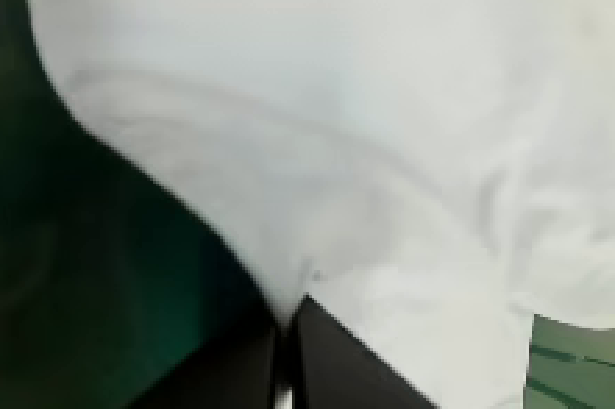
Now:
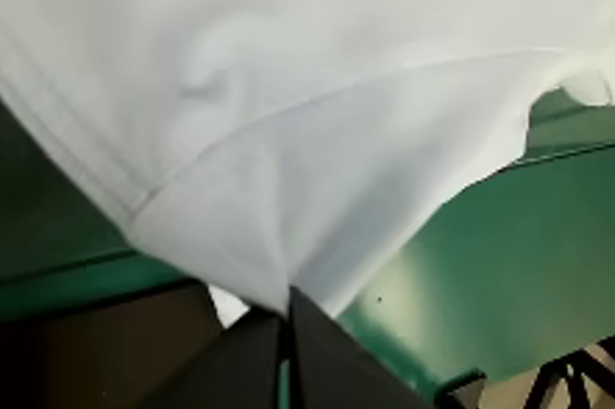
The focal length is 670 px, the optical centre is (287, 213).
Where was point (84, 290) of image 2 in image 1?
out of view
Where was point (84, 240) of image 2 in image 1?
out of view
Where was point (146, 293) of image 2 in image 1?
out of view
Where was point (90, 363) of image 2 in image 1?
out of view
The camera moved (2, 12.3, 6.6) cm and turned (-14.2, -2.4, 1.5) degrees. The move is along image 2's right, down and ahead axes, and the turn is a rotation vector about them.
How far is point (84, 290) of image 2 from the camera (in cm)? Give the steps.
Match in image 1: out of view, so can't triangulate
Depth: about 27.4 cm
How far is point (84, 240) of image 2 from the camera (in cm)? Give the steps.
Match in image 1: out of view, so can't triangulate
Depth: about 26.4 cm
